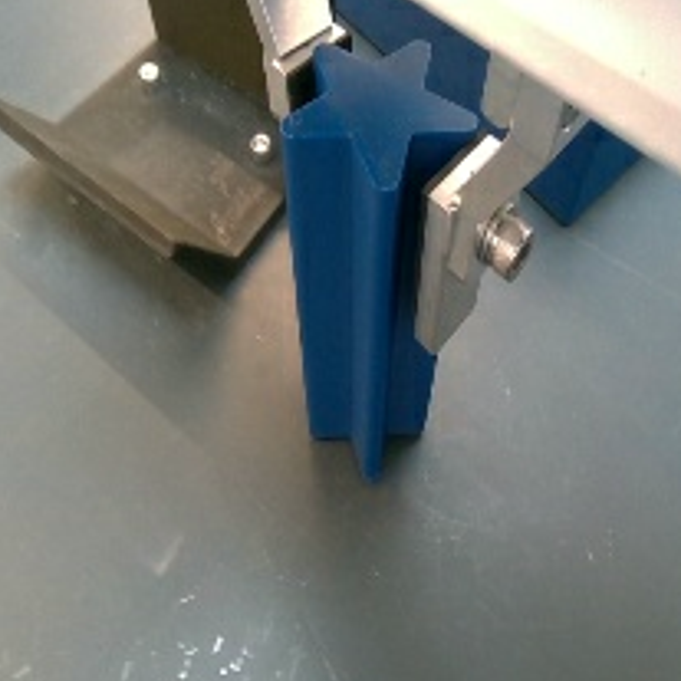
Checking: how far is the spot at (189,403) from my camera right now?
19.8 centimeters, roughly.
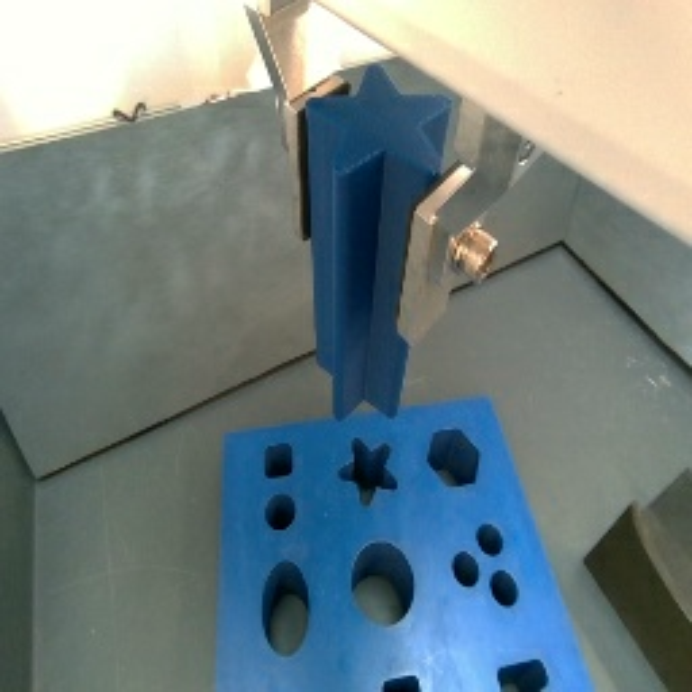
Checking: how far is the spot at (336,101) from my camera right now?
12.8 centimeters, roughly.
